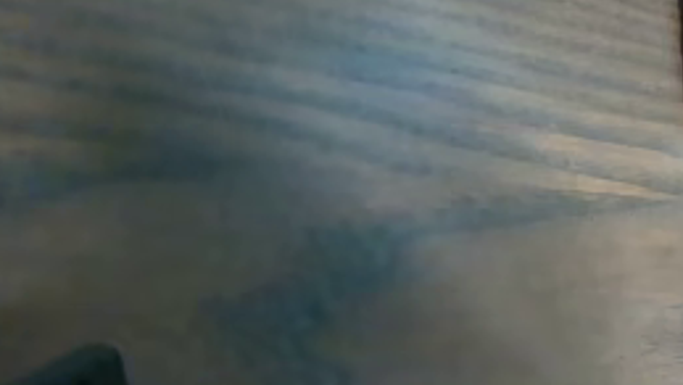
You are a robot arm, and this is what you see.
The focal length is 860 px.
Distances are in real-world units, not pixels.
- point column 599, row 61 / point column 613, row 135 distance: 0.8 inches
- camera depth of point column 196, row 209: 7.1 inches
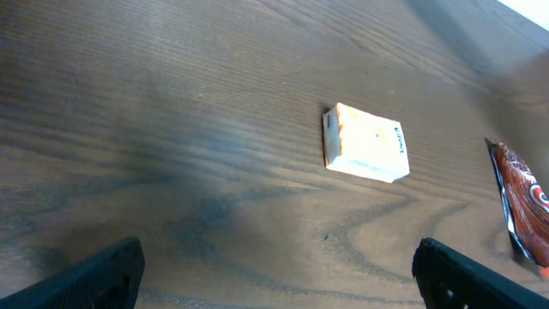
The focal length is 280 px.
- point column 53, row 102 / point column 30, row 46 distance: 1.6 inches
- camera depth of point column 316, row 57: 11.1 inches
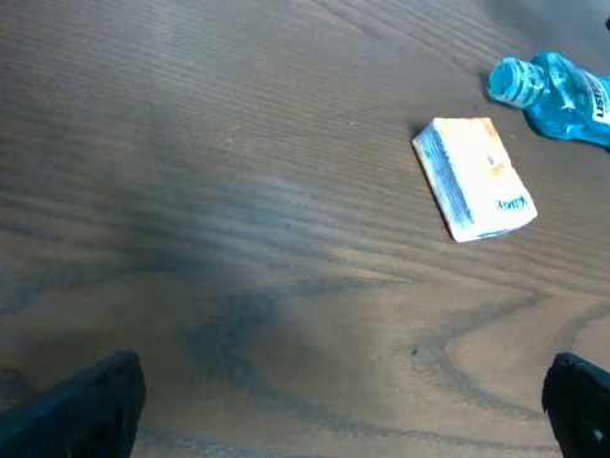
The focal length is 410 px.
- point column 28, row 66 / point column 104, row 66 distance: 1.2 inches
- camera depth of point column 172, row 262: 6.9 inches
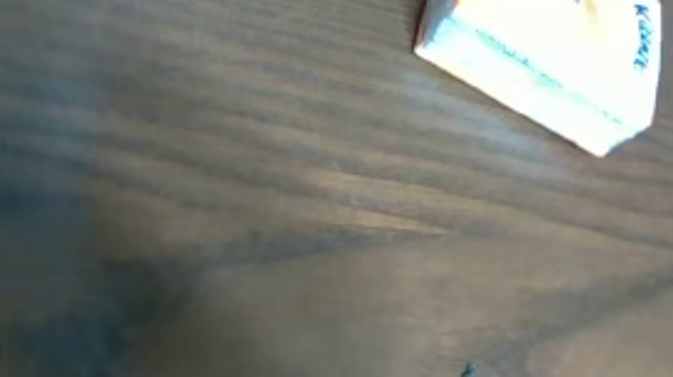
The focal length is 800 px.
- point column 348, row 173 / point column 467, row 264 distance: 1.6 inches
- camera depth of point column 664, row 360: 9.5 inches
